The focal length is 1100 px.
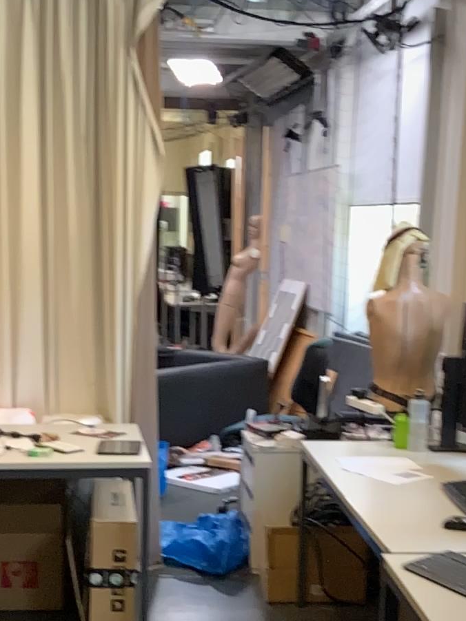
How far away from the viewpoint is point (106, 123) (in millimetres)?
4998

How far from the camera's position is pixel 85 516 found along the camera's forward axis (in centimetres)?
449

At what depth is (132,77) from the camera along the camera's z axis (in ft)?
16.3

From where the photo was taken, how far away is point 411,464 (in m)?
4.28

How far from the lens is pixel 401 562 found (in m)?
2.92

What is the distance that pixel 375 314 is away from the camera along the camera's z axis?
4.92 meters

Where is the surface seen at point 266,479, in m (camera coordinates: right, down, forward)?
(0.15, 0.74, 4.79)

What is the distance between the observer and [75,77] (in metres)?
5.04

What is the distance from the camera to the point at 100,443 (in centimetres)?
478

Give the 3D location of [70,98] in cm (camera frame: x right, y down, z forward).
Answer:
(-73, -95, 506)

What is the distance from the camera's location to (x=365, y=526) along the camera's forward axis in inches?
136
